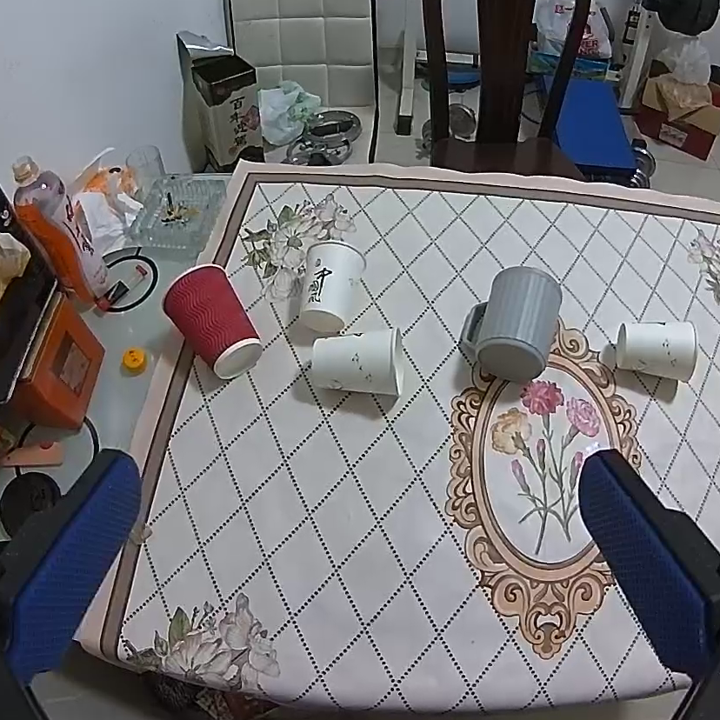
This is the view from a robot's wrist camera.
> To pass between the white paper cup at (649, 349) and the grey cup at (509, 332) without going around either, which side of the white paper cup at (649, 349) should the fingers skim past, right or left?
Left.
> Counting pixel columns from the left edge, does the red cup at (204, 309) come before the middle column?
Yes.
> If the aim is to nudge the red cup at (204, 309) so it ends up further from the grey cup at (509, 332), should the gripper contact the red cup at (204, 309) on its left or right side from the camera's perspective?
Right.
